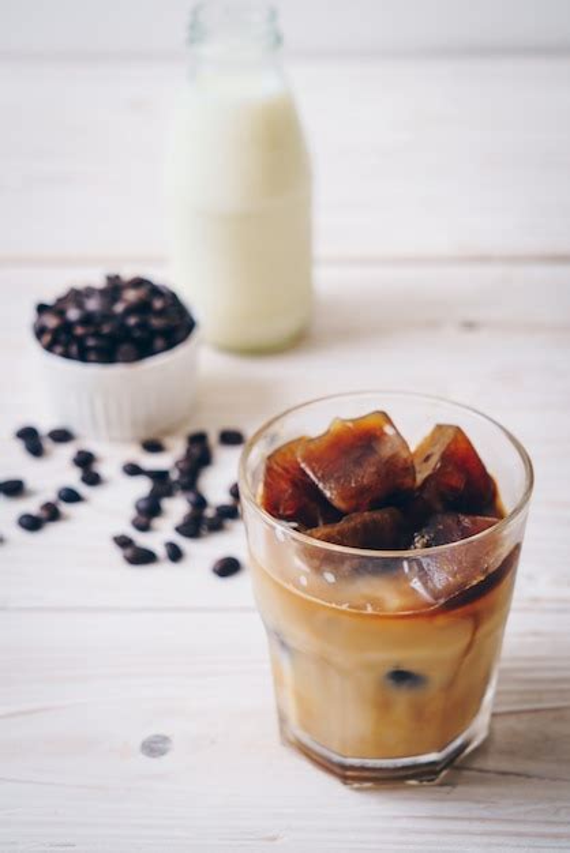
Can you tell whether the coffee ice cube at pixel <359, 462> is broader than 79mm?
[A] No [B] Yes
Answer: [A] No
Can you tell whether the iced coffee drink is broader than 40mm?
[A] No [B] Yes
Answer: [B] Yes
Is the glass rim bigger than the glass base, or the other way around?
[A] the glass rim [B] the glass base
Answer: [A] the glass rim
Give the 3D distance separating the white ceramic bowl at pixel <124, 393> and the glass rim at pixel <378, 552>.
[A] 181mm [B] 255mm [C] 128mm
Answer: [B] 255mm
